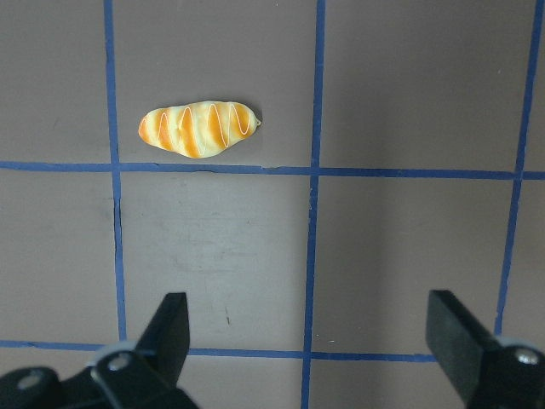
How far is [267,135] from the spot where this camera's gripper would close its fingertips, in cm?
33.0

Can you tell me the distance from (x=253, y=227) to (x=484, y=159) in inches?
11.16

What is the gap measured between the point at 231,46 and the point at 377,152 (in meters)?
0.207

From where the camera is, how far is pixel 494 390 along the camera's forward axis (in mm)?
82

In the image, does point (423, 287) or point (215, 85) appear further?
point (423, 287)

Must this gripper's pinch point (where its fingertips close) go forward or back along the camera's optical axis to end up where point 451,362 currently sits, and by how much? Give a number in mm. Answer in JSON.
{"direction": "back", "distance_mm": 35}

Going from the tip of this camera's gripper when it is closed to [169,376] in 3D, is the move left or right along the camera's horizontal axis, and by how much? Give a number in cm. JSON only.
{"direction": "left", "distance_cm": 4.4}

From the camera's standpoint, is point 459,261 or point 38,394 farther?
point 459,261

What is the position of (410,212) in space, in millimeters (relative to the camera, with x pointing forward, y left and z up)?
(478, -158, -11)

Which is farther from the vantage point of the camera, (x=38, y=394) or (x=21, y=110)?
(x=21, y=110)

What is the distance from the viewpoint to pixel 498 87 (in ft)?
1.479

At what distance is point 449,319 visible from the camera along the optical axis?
0.412 ft

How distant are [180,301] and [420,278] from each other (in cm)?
41.8

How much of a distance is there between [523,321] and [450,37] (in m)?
0.358

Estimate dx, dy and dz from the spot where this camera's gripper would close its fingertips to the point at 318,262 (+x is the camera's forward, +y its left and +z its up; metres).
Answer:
(0.332, -0.036, -0.035)

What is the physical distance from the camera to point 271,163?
0.472 meters

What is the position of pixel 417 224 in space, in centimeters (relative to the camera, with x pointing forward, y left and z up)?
(48.0, -16.7, -2.6)

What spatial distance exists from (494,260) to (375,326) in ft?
0.545

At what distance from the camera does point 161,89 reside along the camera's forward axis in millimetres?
459

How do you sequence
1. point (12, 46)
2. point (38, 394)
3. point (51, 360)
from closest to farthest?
1. point (38, 394)
2. point (12, 46)
3. point (51, 360)

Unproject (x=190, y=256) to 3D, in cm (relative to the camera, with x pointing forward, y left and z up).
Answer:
(49.4, 11.0, -6.6)

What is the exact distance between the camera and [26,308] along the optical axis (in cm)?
51.0

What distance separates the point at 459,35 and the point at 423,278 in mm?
285

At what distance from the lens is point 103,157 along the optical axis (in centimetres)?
47.4

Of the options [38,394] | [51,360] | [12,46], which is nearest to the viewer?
[38,394]

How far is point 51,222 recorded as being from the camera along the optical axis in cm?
49.0

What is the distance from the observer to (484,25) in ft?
1.443
